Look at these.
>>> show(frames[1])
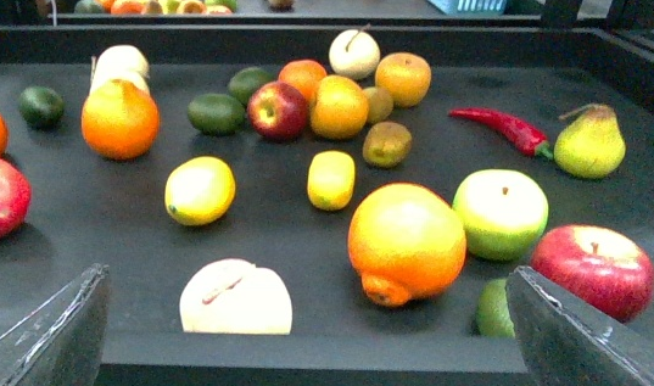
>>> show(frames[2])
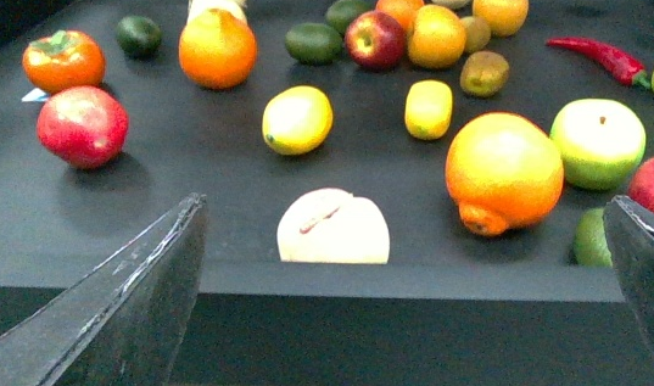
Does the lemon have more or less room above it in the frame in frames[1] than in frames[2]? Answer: more
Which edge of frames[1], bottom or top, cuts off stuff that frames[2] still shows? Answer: bottom
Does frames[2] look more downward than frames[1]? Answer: yes
